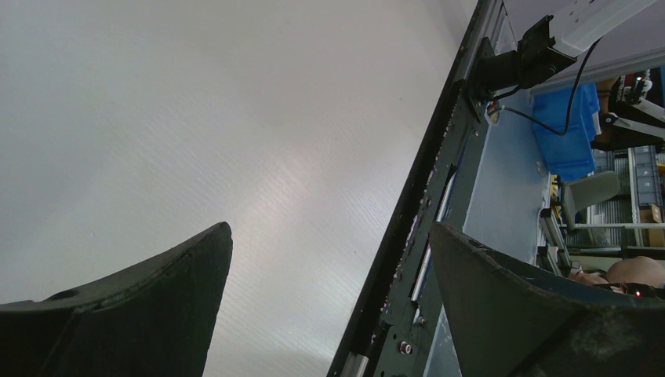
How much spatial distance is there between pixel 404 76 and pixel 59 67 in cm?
37.3

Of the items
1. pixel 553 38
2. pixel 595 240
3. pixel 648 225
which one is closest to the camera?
pixel 553 38

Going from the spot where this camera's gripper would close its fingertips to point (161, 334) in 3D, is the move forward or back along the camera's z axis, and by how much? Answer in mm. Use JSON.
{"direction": "back", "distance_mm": 60}

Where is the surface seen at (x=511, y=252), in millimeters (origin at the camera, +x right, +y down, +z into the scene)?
(362, 125, 692)

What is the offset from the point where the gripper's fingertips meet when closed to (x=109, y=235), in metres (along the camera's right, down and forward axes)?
(-0.130, 0.008, 0.047)

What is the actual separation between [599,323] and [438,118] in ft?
1.65

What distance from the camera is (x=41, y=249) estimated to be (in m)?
0.17

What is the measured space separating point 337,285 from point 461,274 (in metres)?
0.23

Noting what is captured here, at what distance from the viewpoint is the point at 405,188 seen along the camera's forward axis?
1.424 feet

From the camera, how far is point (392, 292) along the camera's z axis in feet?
1.27

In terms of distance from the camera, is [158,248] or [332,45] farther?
[332,45]

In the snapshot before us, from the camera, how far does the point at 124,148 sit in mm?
205

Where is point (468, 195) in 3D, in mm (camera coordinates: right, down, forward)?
(221, 7, 560)

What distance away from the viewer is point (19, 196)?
0.17 meters

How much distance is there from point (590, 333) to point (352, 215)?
0.30 m

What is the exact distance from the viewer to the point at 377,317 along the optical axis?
36.5 centimetres

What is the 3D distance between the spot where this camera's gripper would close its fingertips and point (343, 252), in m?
0.19

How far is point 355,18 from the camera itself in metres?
0.39

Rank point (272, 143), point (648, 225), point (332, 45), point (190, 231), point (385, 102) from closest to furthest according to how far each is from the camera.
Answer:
1. point (190, 231)
2. point (272, 143)
3. point (332, 45)
4. point (385, 102)
5. point (648, 225)

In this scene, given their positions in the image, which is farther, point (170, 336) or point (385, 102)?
point (385, 102)

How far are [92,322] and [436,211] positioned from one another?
45.7 centimetres

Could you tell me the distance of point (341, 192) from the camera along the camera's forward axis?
1.126 feet

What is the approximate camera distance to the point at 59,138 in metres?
0.18

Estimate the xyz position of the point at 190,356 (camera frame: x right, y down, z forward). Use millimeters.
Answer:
(-46, 53, 107)

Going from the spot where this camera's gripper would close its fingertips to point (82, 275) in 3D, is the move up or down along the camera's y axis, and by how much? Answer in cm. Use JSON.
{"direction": "down", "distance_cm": 2.9}

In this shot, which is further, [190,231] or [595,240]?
[595,240]

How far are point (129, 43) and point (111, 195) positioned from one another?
97 mm
